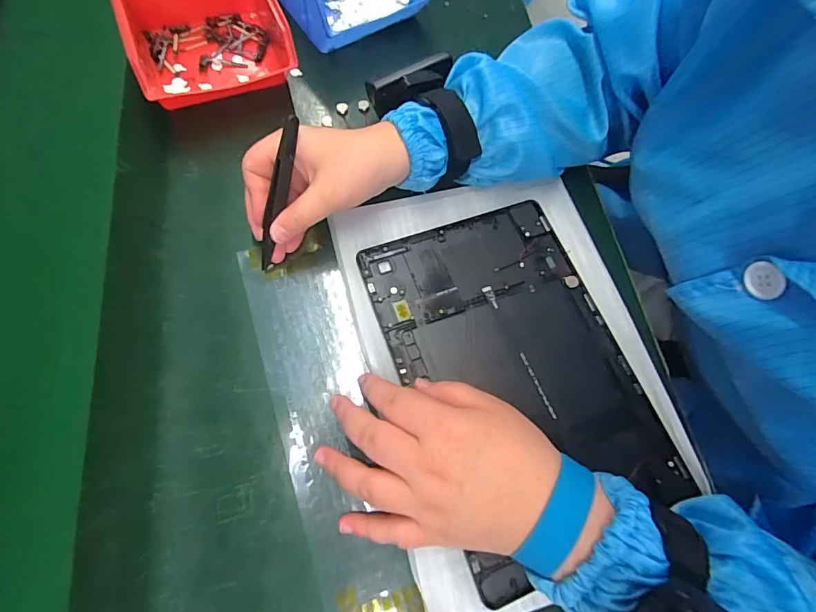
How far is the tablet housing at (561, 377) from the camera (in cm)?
31.6
